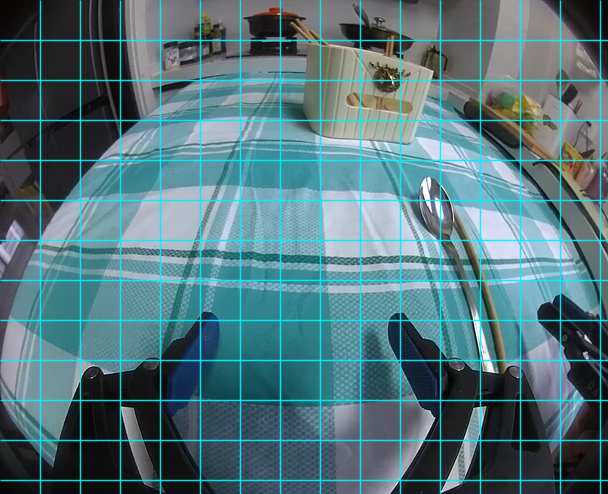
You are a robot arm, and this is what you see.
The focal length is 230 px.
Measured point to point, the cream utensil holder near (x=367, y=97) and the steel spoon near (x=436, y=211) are 166 millimeters apart.
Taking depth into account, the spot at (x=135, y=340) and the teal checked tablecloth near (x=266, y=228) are 124 millimeters apart.
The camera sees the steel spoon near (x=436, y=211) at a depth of 183 millimeters.
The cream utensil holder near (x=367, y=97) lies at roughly 234 millimeters from the camera.
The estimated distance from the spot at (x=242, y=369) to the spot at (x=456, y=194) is 278 millimeters.
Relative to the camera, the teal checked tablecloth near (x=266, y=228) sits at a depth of 175 millimeters.
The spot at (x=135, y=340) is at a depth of 112 millimeters.
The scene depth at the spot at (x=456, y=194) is 230 millimeters.
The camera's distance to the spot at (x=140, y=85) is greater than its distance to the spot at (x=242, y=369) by 351 millimeters.
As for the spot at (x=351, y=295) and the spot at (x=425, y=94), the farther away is the spot at (x=425, y=94).
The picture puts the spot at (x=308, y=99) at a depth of 287 millimeters.
